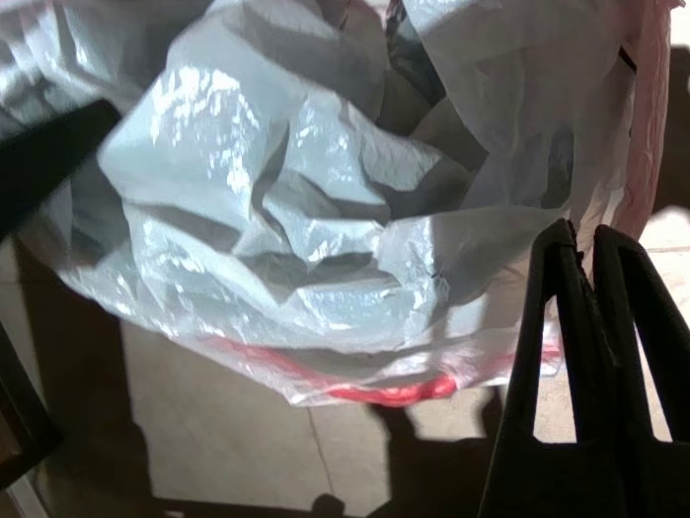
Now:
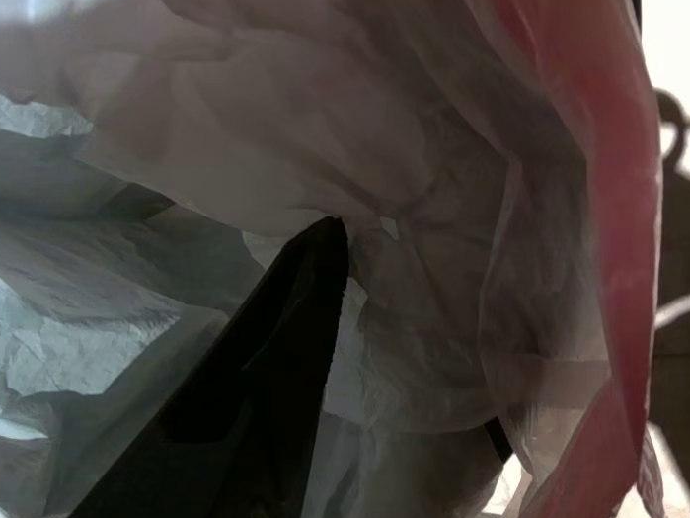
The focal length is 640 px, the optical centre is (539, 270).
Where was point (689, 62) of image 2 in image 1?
out of view
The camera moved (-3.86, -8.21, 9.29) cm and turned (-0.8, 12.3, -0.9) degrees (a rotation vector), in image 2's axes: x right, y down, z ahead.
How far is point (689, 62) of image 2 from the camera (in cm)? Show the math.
In image 1: out of view, so can't triangulate
Depth ~ 35.3 cm
